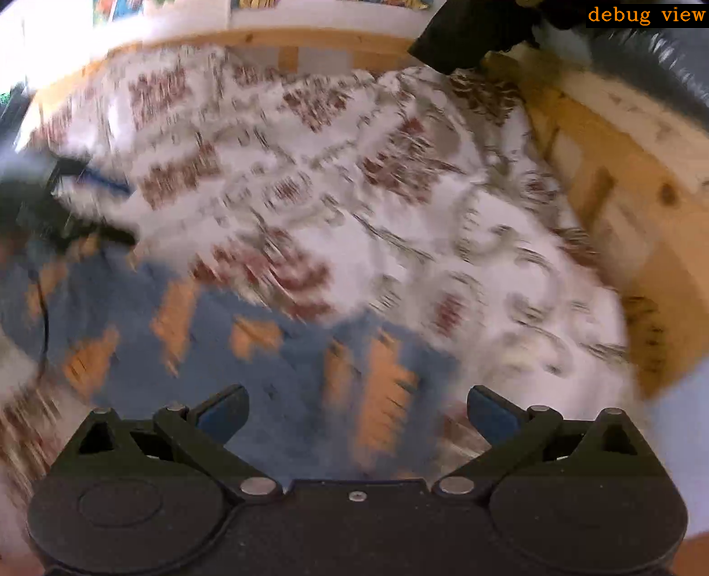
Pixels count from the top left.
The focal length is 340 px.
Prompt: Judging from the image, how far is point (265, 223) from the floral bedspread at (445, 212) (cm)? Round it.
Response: 21

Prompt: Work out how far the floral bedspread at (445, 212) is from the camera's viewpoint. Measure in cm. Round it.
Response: 36

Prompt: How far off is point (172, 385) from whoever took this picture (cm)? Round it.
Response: 24

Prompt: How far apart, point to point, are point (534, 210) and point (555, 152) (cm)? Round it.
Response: 16

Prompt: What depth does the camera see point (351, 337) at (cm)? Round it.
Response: 25

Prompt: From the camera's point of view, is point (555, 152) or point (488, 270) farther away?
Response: point (555, 152)

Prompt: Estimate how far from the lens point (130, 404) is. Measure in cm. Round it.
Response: 23

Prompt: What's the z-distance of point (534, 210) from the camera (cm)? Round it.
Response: 40

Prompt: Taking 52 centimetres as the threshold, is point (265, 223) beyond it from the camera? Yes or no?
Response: No

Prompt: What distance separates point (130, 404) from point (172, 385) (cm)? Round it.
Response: 4

